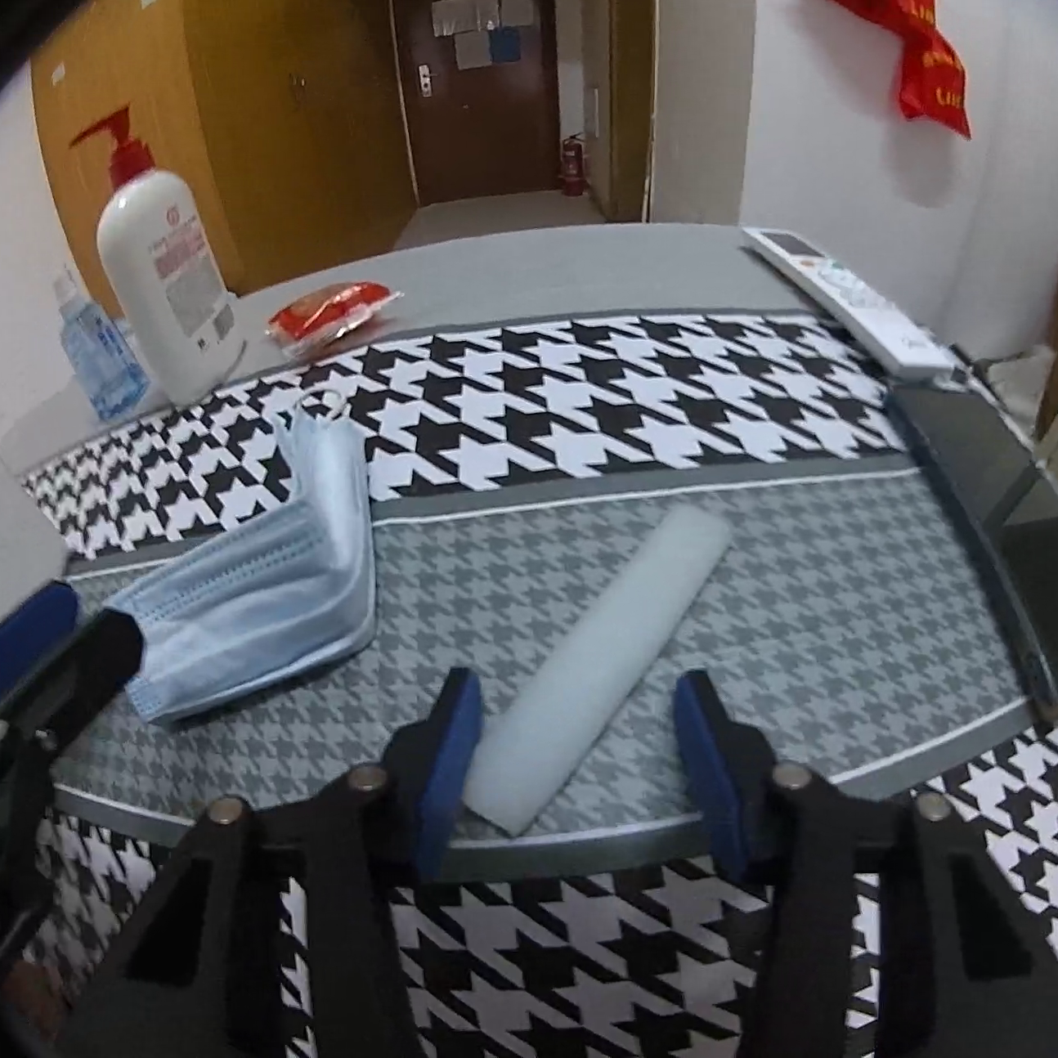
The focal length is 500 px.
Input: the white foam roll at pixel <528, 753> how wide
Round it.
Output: Just about 2 cm.
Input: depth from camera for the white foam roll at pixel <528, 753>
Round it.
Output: About 12 cm from the camera.
